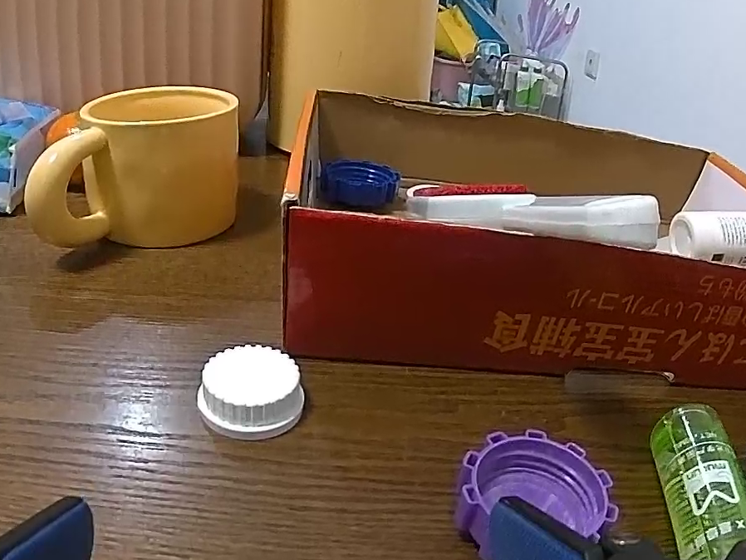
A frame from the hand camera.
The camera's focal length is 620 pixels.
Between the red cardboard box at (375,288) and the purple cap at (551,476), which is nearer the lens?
purple cap
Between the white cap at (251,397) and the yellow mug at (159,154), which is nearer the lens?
white cap
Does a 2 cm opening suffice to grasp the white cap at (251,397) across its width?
no
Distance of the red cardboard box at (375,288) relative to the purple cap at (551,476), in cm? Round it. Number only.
10
